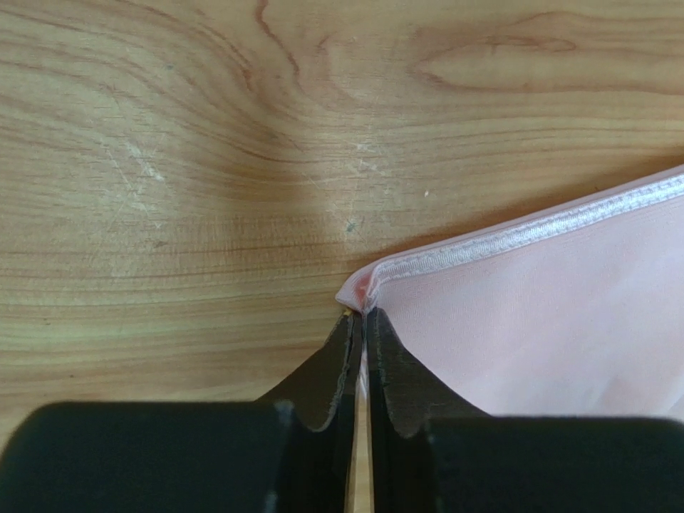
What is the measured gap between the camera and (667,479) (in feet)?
0.10

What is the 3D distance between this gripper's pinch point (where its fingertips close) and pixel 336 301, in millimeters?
11

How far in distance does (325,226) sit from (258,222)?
19 millimetres

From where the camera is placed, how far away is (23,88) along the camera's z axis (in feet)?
0.36

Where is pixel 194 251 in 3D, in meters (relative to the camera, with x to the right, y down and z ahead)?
(-0.042, -0.002, 0.133)

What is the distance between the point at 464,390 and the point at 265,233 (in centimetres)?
10.0

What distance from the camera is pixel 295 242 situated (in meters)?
0.14

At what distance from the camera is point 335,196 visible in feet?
0.44

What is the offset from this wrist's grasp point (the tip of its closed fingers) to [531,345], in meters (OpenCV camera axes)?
(0.066, 0.014, 0.025)

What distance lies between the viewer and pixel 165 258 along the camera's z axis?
132mm

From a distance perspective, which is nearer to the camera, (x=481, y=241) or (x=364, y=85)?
(x=364, y=85)

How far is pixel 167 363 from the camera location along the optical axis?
0.15 meters

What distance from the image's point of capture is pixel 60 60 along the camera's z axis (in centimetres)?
10.8

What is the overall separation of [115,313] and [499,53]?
132 millimetres

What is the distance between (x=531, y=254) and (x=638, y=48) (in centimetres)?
7.0

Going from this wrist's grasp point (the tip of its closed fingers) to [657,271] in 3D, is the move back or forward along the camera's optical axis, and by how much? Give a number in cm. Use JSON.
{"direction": "forward", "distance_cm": 2.2}

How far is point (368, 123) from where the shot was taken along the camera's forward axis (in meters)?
0.13

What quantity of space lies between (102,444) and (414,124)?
0.12m

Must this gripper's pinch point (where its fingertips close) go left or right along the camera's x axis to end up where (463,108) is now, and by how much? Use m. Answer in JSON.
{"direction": "right", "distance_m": 0.028}

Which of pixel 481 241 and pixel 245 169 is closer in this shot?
pixel 245 169

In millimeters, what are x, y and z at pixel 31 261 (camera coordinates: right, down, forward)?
(-82, 1, 125)

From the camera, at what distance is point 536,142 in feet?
0.46

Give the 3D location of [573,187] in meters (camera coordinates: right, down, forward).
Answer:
(0.077, -0.023, 0.150)

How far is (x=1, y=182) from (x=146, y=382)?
6.9cm
